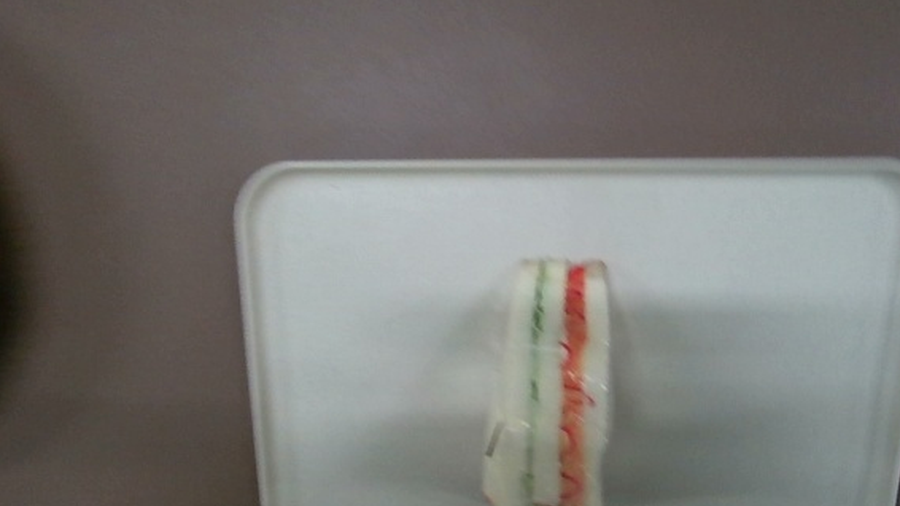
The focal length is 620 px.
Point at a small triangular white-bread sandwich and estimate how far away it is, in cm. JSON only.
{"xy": [550, 414], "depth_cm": 29.9}
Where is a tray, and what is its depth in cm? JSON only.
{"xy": [770, 280], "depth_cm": 34.2}
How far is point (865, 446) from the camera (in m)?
0.359
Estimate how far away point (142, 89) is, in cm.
33.9
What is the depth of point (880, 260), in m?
0.336
